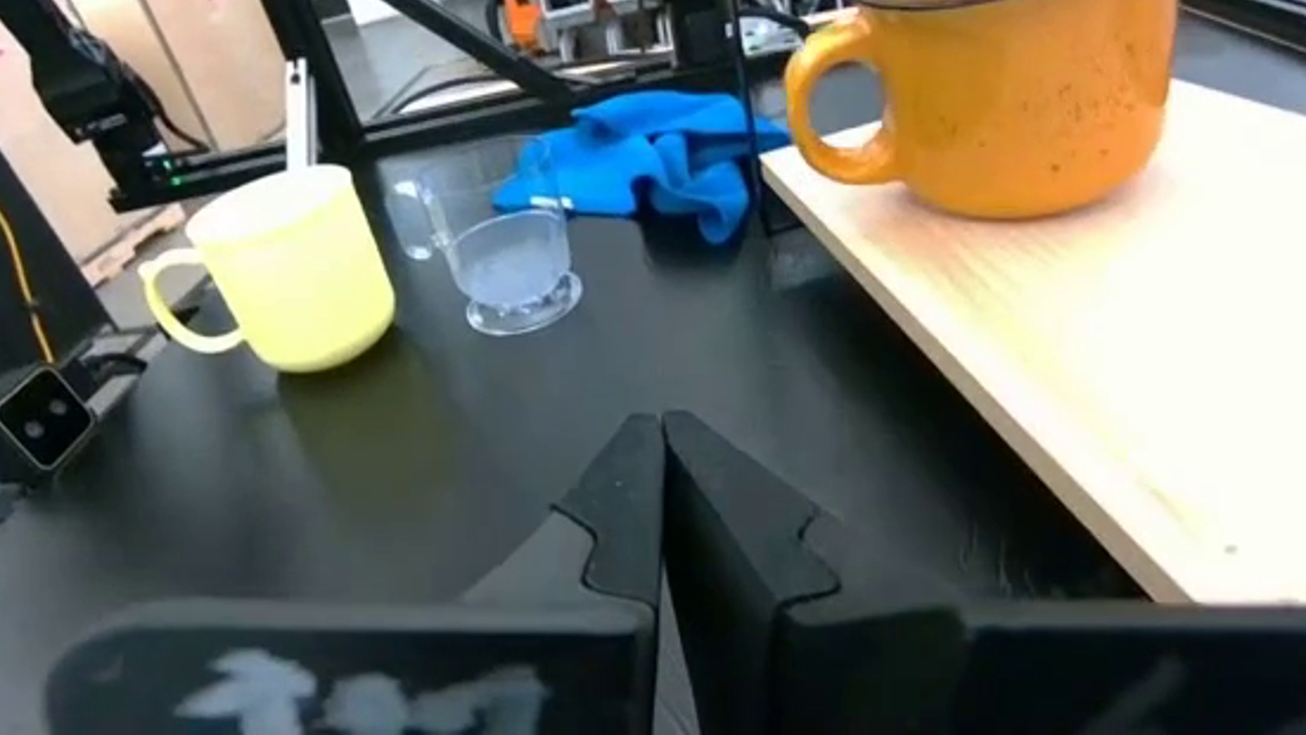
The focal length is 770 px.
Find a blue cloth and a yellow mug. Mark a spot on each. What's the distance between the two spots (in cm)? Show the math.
Blue cloth: pixel (655, 143), depth ≈ 52.9 cm
Yellow mug: pixel (280, 235), depth ≈ 37.2 cm
Difference across the image ≈ 21.3 cm
Depth difference = 52.9 - 37.2 = 15.7 cm
Distance = √(difference across the image² + depth difference²) = √(21.3² + 15.7²) = 26.5 cm
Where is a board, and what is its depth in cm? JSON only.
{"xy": [1124, 321], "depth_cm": 24.6}
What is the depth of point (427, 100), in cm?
84.4
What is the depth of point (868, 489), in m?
0.268
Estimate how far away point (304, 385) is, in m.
0.415
